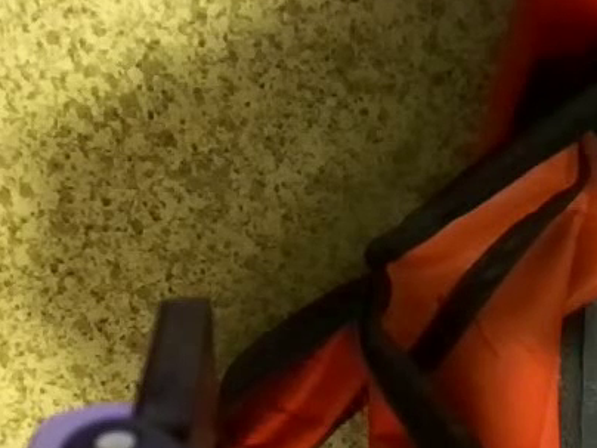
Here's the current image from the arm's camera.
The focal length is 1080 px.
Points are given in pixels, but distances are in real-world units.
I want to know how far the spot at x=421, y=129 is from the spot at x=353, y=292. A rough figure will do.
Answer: About 7 centimeters.
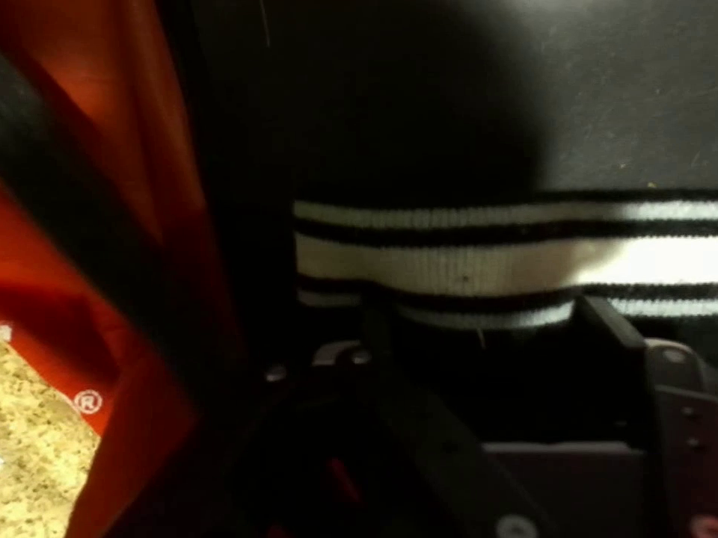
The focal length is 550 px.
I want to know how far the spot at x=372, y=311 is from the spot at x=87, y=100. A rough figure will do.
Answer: About 10 centimeters.
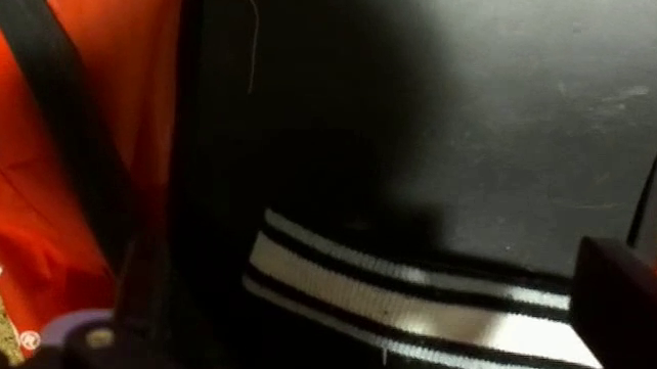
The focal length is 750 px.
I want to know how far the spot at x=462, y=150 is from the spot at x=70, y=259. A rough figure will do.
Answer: About 18 centimeters.
